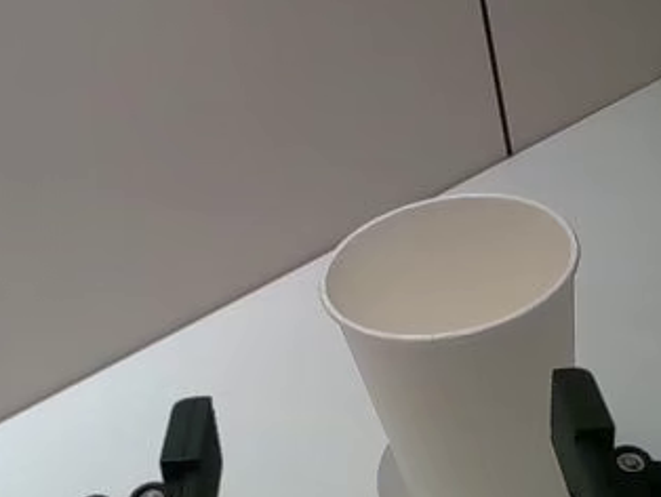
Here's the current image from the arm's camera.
The point at x=462, y=281 — depth? [centimeters] Just the number. Answer: 31.8
Who's closer to the camera, the point at x=554, y=64 or the point at x=259, y=209? Answer: point at x=259, y=209
Quick sanity check: the point at x=487, y=175 more than 25 centimetres out from the camera? Write 1 for yes and 0 for no. Answer: 1
